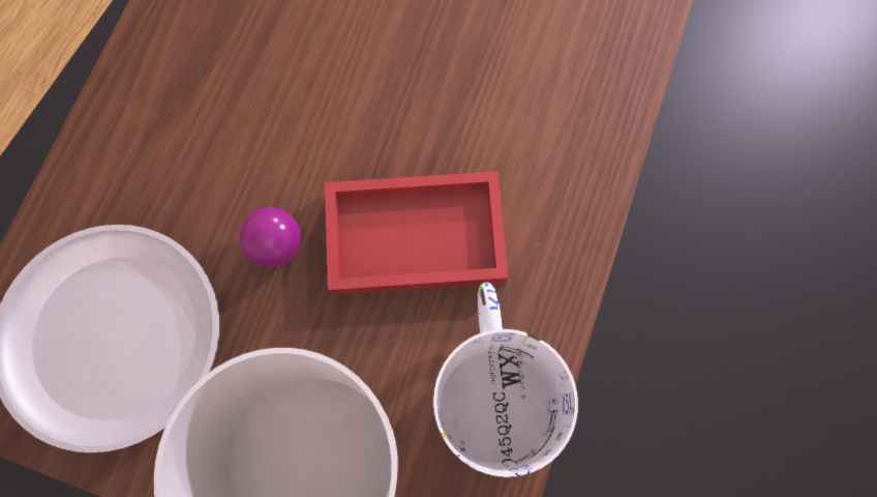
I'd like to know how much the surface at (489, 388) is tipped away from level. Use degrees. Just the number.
0
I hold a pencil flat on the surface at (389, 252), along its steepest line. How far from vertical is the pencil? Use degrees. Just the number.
90
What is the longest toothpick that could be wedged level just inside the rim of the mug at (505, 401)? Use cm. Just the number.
7.9
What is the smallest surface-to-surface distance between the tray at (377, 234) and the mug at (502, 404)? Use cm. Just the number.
1.8
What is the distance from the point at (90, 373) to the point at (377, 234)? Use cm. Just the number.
22.6
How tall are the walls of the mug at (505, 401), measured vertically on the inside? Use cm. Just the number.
9.3
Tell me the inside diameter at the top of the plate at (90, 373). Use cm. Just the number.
15.1
